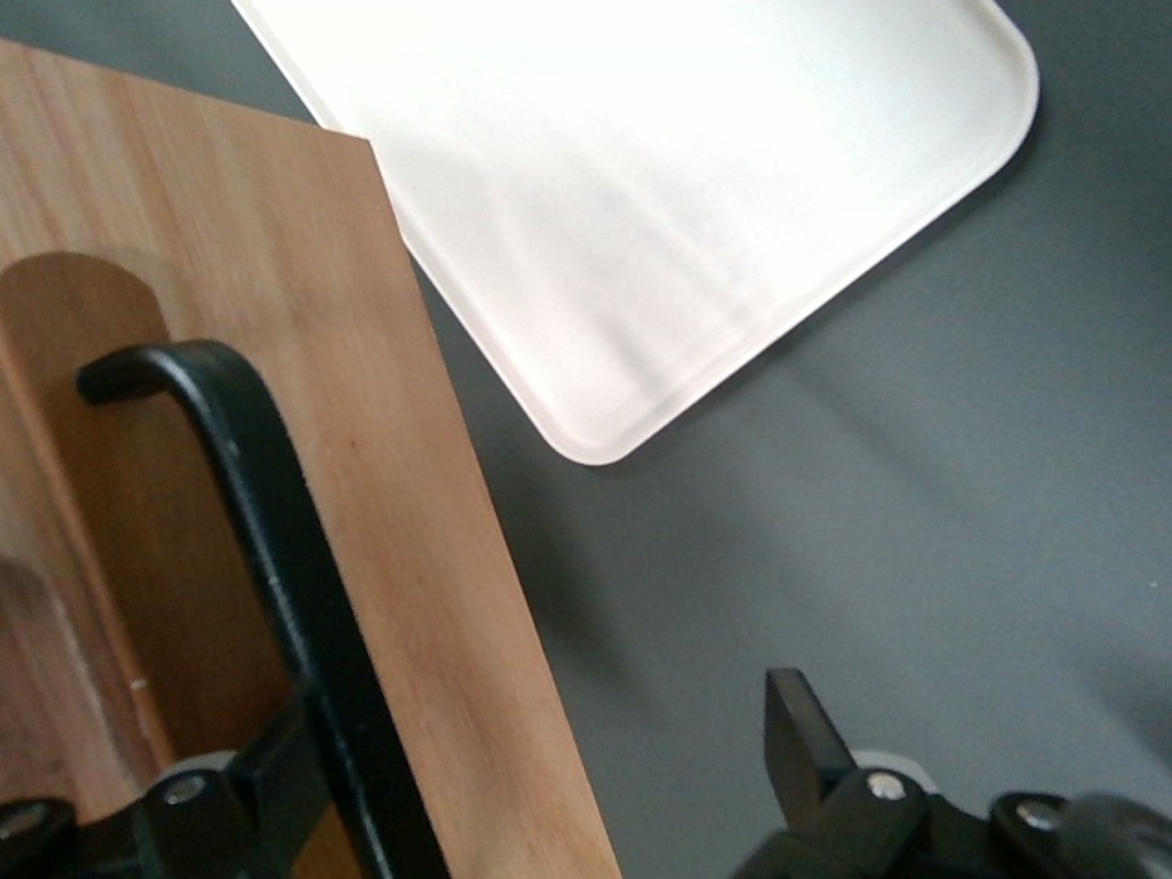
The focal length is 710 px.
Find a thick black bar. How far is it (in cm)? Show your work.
Pixel: (226, 401)
Endpoints: (147, 347), (429, 822)
Apparent span = √((429 − 147)² + (822 − 347)²) = 552 px
Physical span ≈ 9.5 cm
Depth = focal length × physical span / apparent span = 710 × 9.5 / 552 = 12.2 cm
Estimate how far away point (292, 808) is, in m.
0.114
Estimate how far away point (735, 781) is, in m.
0.395
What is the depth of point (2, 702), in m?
0.123
